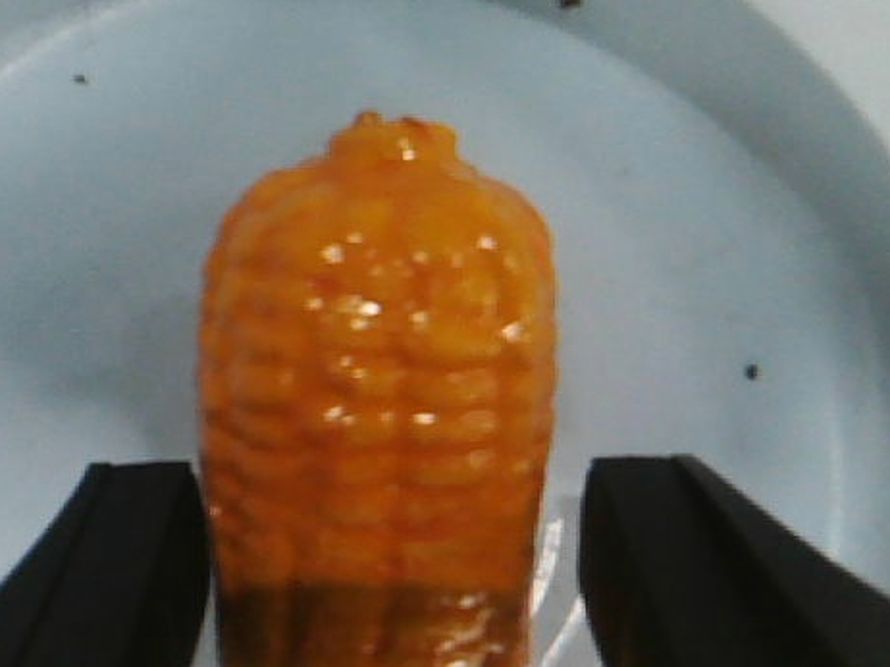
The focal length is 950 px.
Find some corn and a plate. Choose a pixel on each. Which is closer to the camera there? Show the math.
Corn: at (374, 342), depth ≈ 9.7 cm
Plate: at (6, 162), depth ≈ 13.9 cm
Depths: 9.7 < 13.9
Closer to the camera: corn
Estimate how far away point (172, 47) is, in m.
0.136
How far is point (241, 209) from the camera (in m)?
0.106
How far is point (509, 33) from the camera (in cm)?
13.4
